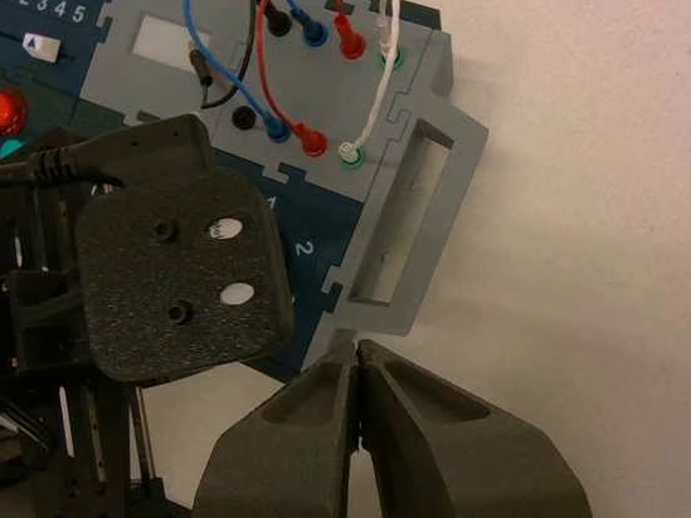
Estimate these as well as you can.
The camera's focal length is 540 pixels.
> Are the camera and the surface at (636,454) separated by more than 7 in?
Yes.
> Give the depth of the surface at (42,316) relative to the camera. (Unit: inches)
5.5 in.
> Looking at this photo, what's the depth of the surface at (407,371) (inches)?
4.5 in.
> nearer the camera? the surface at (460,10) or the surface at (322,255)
The surface at (322,255).
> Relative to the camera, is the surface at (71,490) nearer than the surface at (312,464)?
No.
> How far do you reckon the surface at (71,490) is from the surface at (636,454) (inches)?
12.6 in.
